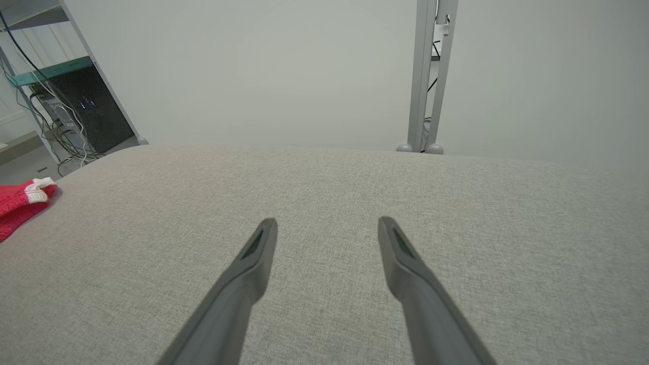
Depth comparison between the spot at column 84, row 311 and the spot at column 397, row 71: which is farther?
spot at column 397, row 71

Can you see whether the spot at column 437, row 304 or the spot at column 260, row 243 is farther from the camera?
spot at column 260, row 243

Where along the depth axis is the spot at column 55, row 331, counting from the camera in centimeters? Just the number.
18.5

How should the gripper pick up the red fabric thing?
Pinch a fold of the cloth gently.

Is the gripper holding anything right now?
No, it's empty.

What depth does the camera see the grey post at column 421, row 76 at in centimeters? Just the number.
51.9

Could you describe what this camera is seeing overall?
Two grey gripper fingers reach out over a wide, mostly bare surface covered in grey woven-looking fabric. A red fabric item with white trim sits at the left edge, and pale panels with a metal post stand behind. Off in the upper left there is a dark box-like object with a tangle of cables.

